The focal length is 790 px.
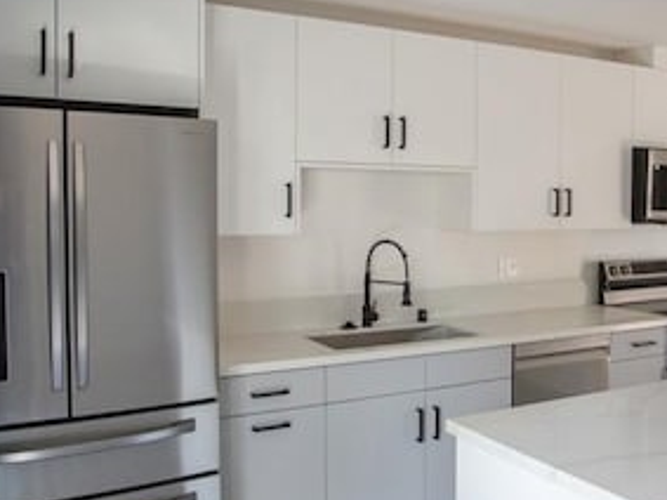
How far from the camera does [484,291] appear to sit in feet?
13.2

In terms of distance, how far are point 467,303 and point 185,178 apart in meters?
1.89

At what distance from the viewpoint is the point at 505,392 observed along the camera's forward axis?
3.36 meters

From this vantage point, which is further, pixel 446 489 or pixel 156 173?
pixel 446 489

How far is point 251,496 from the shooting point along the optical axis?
2.96m

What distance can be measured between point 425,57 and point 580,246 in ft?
5.09

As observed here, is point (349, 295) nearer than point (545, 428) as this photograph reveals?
No

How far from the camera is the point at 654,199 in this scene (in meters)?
4.05

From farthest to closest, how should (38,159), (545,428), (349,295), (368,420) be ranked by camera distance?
(349,295) > (368,420) > (38,159) > (545,428)

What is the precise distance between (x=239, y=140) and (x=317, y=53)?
0.49m

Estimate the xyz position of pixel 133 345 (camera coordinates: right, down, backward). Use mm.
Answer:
(-597, 290, -2529)

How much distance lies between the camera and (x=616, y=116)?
402cm

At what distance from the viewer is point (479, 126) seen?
362 cm

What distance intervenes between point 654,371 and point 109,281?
2631mm

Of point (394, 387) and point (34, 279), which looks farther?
point (394, 387)

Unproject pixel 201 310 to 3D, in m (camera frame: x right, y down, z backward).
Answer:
(-0.41, 0.19, -2.61)

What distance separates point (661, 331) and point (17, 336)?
9.42 ft

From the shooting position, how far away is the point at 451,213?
3.80 m

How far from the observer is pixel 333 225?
3.65 metres

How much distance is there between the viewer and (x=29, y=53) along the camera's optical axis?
8.71 ft

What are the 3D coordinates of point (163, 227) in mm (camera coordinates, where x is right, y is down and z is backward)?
(-510, -69, -2541)

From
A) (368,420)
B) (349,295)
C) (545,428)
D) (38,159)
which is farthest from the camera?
(349,295)

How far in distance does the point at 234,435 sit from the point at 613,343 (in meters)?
1.83
